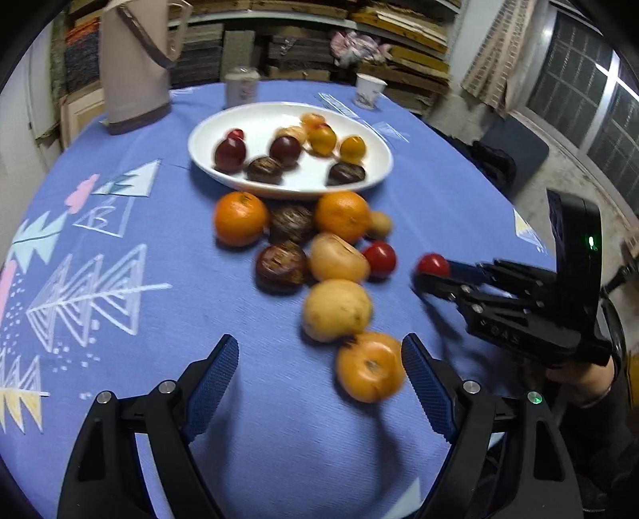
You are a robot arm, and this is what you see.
What is the depth value of the surface at (231, 473), in metres?
0.102
Estimate how far from the lens the surface at (371, 399) is. Give it in metres.
0.124
Estimate the camera's range to the surface at (235, 357). Give it in metres.
0.112
please estimate depth for the surface at (241, 328)
Give it in metres.
0.161
Please compare the surface at (322, 333) and the surface at (347, 73) and say which is nearer to the camera.
surface at (322, 333)
Please report the distance between the lens and the surface at (322, 383). Give it in metres.
0.149
Any idea how far the surface at (241, 328) is from the surface at (231, 473), in metres?
0.100
What's the spatial distance between the surface at (322, 333) and the surface at (322, 383), in metres?
0.037
